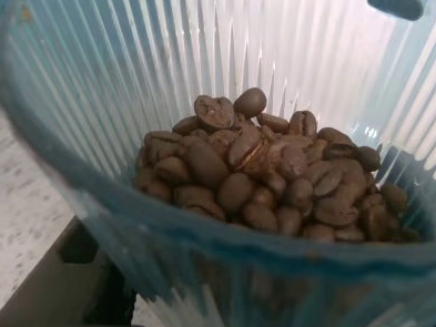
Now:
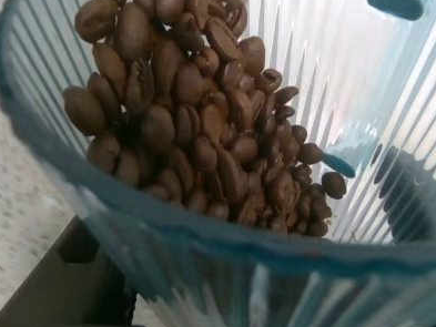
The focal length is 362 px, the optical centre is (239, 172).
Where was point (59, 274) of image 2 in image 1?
on the gripper
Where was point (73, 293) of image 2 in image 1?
on the gripper
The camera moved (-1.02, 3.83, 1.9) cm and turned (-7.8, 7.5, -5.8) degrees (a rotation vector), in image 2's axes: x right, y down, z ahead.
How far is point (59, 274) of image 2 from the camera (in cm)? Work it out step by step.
In image 1: it moves with the camera, so can't triangulate
Estimated depth ~ 7.4 cm
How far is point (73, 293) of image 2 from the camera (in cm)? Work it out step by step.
In image 1: it moves with the camera, so can't triangulate
Estimated depth ~ 7.1 cm
